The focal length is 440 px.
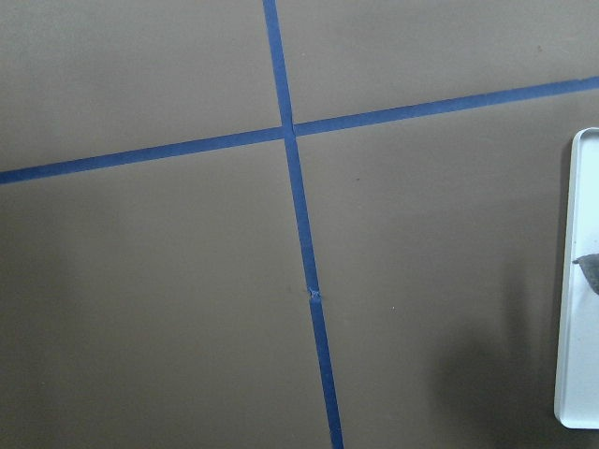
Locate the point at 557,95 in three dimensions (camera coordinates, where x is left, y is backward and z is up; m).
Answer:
(-0.203, -0.342, 0.103)

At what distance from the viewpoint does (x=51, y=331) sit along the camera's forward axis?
1.191ft

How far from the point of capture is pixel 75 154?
0.353m

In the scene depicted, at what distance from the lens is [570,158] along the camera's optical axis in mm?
345

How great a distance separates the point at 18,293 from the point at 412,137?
1.142 feet

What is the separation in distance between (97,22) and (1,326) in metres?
0.263

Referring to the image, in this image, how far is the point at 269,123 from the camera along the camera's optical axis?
0.348 m

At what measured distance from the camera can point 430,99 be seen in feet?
1.129

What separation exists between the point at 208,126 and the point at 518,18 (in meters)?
0.258

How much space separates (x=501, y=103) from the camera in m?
0.343

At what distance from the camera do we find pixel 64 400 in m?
0.367

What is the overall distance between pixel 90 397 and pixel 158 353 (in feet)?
0.232

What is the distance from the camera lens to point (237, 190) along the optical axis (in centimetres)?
35.2

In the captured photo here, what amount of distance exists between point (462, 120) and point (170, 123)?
232 millimetres

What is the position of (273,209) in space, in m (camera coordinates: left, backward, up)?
(0.021, -0.352, 0.015)

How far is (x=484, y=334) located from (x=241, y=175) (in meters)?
0.237

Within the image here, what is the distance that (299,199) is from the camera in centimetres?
35.2

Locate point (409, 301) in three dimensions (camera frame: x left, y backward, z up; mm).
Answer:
(-89, -355, -61)
